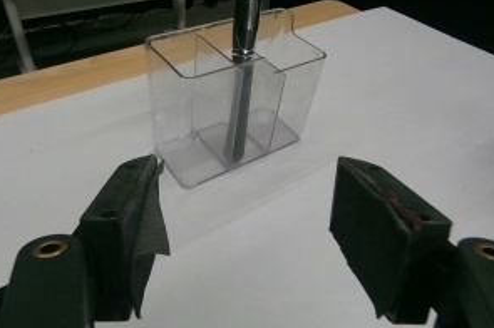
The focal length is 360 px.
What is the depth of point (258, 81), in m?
0.25
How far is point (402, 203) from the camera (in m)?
0.08
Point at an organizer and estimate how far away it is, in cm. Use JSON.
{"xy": [210, 138], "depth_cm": 26.5}
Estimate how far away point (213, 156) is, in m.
0.28
